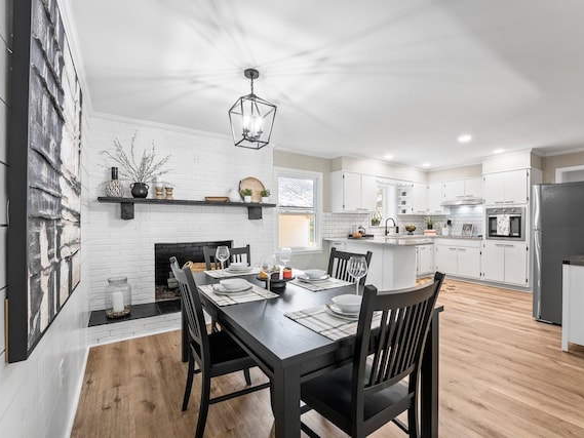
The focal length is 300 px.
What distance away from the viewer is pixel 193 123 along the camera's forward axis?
3.77 m

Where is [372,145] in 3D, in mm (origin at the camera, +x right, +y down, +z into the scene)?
(1299, -1195, 4732)

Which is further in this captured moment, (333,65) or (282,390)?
(333,65)

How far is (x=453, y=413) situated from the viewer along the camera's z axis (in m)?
1.90

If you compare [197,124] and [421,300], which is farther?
[197,124]

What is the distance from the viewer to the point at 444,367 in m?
2.49

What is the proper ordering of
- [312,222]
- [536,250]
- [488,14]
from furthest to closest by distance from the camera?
1. [312,222]
2. [536,250]
3. [488,14]

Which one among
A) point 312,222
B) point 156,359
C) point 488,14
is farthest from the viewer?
point 312,222

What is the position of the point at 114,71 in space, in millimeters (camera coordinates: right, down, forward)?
(-1468, -1225, 2486)

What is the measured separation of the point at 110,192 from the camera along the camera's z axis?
336 cm

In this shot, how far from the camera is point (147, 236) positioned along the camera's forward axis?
145 inches

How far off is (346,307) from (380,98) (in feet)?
7.71

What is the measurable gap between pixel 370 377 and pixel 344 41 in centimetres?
206

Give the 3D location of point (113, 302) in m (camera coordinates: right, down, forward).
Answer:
(-1.94, 0.91, 3.27)

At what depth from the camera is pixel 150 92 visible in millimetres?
2896

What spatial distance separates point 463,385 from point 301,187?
3759 millimetres

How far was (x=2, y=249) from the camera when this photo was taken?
2.70 ft

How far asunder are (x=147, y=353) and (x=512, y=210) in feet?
19.3

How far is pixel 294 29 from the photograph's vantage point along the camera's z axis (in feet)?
6.27

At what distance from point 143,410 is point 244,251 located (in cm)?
155

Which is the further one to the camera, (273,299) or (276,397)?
(273,299)

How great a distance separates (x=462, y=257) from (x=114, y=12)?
20.7 ft

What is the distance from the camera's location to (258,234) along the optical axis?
178 inches
